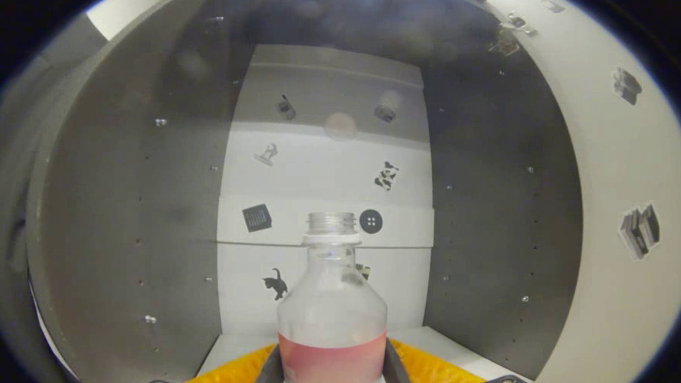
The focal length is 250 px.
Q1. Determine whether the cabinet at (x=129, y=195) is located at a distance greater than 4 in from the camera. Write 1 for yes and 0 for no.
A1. 1

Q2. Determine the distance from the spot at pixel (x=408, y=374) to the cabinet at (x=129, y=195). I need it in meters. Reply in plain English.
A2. The distance of the spot at pixel (x=408, y=374) from the cabinet at (x=129, y=195) is about 0.207 m.

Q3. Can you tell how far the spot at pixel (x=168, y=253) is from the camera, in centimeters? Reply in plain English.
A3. Looking through the camera, the spot at pixel (x=168, y=253) is about 17.7 cm away.

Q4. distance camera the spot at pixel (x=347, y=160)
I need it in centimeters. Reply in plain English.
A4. The estimated depth of the spot at pixel (x=347, y=160) from the camera is 40.7 cm.

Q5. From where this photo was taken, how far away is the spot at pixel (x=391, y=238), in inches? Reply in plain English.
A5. Measured from the camera, the spot at pixel (x=391, y=238) is 15.5 in away.

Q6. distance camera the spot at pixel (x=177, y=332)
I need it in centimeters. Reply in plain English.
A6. From the viewpoint of this photo, the spot at pixel (x=177, y=332) is 16.0 cm away.

